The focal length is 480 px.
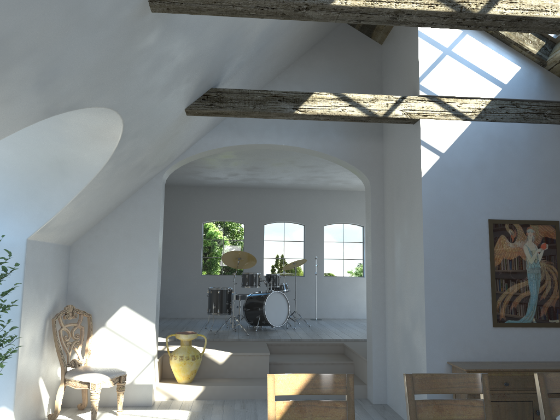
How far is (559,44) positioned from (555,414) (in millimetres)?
3831

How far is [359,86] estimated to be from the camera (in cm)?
623

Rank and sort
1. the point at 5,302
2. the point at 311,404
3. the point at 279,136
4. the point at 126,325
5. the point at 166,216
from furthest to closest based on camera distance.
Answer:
the point at 166,216 → the point at 279,136 → the point at 126,325 → the point at 5,302 → the point at 311,404

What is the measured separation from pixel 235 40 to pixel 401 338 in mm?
3529

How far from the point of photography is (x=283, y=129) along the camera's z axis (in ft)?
19.9

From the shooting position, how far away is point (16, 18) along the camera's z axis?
221 cm

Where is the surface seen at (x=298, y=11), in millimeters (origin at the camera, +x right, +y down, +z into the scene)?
(113, -1195, 2916)

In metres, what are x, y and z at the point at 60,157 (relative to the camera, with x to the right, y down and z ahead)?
(-1.96, -0.47, 4.33)

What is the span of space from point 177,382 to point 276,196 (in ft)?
19.2

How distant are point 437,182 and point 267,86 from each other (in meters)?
2.52

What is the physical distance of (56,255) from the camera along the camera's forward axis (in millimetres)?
5240

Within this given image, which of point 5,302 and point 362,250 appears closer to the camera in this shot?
point 5,302

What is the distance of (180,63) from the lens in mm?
3812

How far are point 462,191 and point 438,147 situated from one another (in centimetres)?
49

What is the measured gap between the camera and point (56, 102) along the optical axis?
3.01 meters

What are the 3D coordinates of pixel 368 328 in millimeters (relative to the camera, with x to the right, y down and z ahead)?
(1099, 1473, 6035)

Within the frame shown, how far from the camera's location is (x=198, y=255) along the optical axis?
35.7ft

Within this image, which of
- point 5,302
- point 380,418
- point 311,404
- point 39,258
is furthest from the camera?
point 380,418

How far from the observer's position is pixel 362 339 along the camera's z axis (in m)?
7.61

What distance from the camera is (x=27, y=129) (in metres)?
4.04

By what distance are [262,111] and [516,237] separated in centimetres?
281

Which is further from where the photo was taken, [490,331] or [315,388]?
[490,331]
